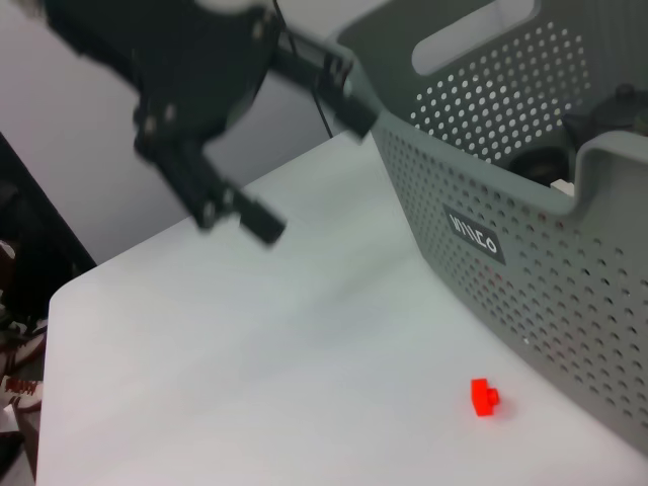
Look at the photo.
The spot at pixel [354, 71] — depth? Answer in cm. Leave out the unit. 37.4
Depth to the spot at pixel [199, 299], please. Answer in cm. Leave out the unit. 60.7
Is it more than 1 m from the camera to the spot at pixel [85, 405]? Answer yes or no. No.
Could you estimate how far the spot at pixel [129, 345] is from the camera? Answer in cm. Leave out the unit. 58.8
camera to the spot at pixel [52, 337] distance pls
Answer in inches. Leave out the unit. 26.1
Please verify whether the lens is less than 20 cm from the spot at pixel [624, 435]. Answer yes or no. No.
